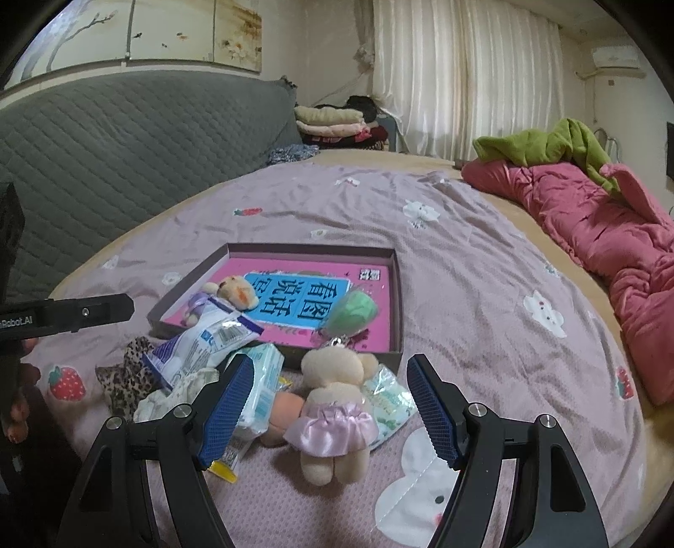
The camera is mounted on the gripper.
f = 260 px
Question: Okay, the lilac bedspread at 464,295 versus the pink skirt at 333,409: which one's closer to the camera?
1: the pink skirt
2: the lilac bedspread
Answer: 1

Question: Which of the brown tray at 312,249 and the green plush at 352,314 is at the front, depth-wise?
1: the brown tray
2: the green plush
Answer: 2

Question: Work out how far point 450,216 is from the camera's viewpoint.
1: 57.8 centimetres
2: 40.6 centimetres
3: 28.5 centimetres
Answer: 1

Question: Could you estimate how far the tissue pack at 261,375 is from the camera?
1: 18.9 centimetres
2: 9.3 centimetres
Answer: 1

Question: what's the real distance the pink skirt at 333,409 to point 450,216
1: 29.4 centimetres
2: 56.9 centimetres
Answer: 2

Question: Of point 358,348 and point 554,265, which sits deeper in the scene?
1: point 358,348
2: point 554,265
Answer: 2

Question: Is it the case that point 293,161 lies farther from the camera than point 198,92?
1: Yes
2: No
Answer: 1

